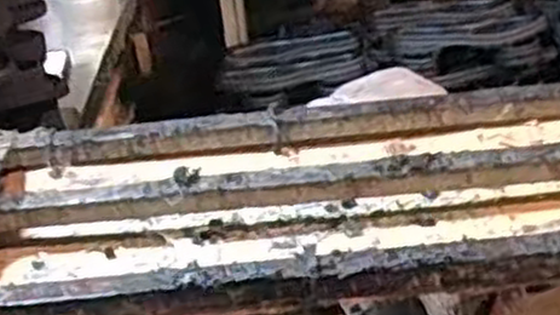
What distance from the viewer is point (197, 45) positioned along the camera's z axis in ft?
8.12

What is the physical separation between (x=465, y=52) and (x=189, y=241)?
1078mm

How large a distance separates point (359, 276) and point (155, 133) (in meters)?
0.25

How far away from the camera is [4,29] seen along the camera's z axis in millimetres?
820

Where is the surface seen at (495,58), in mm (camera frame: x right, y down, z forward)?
(391, -179, 1596)

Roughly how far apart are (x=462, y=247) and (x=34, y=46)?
0.56 m

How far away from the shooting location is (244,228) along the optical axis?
0.66 meters

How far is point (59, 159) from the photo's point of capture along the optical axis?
28.10 inches

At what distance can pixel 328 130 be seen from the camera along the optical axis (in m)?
0.71

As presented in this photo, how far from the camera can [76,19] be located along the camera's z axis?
141.9 cm

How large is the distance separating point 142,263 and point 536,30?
115.8cm

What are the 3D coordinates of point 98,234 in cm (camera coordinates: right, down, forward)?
(-13.8, 5.8, 67.4)

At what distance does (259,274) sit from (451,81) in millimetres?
1164

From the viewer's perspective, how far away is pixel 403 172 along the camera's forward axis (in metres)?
0.62

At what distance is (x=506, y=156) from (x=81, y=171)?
0.33m

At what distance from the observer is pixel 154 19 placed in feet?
8.06

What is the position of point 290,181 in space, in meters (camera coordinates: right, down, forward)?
(0.008, 0.017, 0.622)

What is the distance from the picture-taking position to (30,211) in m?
0.64
